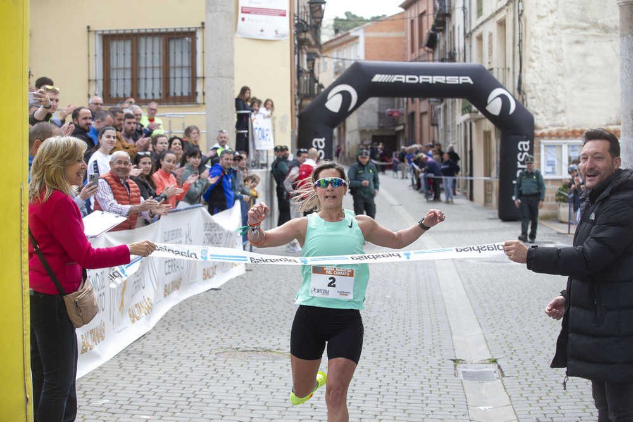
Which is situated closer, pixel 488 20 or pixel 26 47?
pixel 26 47

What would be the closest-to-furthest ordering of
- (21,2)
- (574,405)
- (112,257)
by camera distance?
(21,2)
(112,257)
(574,405)

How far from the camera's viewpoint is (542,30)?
19469 millimetres

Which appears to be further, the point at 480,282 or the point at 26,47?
the point at 480,282

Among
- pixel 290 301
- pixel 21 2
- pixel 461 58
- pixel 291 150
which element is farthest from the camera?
pixel 461 58

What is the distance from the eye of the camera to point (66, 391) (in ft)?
12.4

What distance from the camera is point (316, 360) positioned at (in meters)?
4.18

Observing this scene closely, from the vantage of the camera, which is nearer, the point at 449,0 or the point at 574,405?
the point at 574,405

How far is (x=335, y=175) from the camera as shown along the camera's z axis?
4.43 m

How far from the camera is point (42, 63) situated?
17.3 m

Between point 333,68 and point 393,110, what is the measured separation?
36.3ft

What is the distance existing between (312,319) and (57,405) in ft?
4.98

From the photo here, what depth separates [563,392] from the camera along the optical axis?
5281 mm

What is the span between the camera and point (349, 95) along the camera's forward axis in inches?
704

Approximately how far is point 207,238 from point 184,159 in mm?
1339

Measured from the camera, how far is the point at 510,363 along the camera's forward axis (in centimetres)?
609

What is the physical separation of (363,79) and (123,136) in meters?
9.26

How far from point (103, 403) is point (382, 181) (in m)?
34.1

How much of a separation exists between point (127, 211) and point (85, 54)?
11.6 m

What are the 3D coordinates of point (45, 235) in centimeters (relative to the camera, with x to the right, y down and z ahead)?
(-148, 13, 370)

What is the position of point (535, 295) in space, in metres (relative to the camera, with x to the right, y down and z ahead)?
(2.96, 1.14, 9.13)

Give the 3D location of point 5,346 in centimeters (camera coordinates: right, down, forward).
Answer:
(-138, 60, 299)

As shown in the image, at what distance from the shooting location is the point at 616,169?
3736mm
